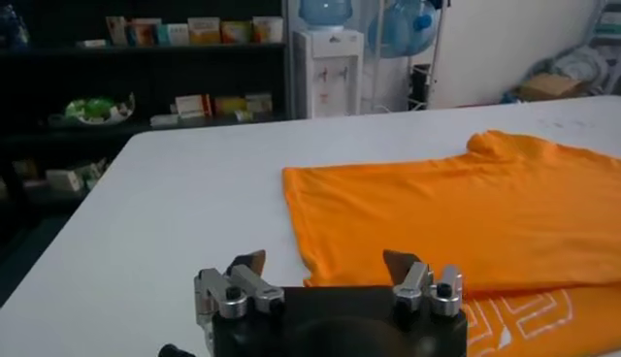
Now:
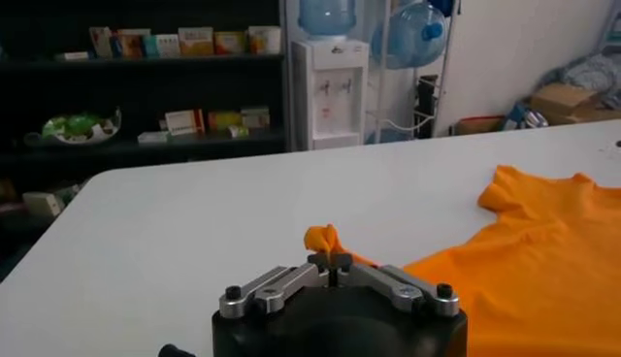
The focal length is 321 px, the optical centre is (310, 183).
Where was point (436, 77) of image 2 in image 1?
[428, 66]
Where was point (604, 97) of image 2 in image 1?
[589, 87]
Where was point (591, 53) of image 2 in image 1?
[578, 45]
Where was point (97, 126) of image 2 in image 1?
[114, 108]
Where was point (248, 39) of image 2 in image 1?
[253, 28]
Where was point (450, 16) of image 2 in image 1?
[440, 8]
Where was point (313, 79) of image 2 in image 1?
[312, 66]
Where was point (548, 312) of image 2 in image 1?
[458, 213]
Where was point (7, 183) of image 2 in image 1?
[29, 162]
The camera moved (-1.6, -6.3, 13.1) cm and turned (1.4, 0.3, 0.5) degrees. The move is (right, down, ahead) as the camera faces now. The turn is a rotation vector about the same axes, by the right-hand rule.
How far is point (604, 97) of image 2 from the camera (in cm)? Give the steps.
In image 1: (589, 87)
Lens distortion: small
Corrected for the turn = (589, 87) rotated by (-1.4, -0.3, -0.5) degrees = (583, 94)
Parallax in x = 583 - 604 = -21 px
Pixels from centre = 583 - 310 = 273 px
Depth = (focal length * move right - pixels from centre * move ahead) / parallax = (321 * (-1.6) - 273 * 13.1) / (-21) = (-513.6 - 3576.3) / (-21) = -4089.9 / (-21) = 194.8 cm
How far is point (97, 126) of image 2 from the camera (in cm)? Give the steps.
In image 1: (114, 108)
Lens distortion: small
Corrected for the turn = (114, 108) rotated by (-1.4, -0.3, -0.5) degrees = (112, 118)
Parallax in x = 112 - 97 = 15 px
Pixels from centre = 112 - 310 = -198 px
Depth = (focal length * move right - pixels from centre * move ahead) / parallax = (321 * (-1.6) - (-198) * 13.1) / 15 = (-513.6 - (-2593.8)) / 15 = 2080.2 / 15 = 138.7 cm
